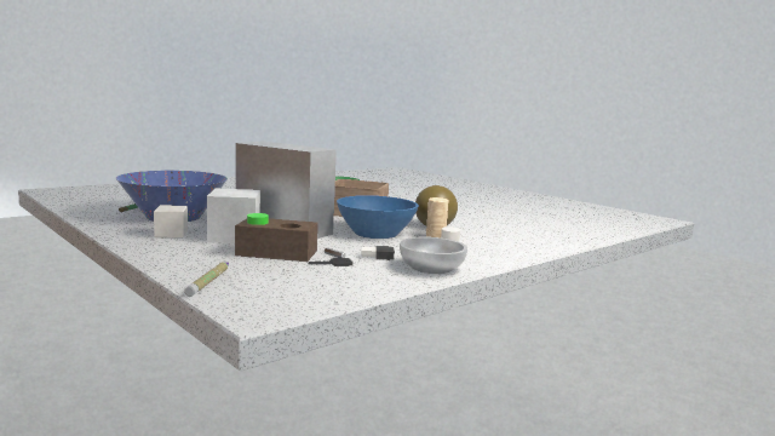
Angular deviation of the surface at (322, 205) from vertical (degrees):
0
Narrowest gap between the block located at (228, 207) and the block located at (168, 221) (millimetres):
34
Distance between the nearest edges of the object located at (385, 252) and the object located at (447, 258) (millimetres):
14
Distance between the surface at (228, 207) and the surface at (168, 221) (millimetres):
84
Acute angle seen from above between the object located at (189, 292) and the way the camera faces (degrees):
6
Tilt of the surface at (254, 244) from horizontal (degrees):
90
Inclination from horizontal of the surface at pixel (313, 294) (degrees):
0
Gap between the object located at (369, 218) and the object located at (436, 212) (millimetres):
14
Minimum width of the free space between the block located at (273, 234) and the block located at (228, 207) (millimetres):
10
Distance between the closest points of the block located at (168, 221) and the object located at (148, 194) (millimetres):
24
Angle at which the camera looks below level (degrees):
12
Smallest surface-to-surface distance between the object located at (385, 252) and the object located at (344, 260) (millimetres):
20
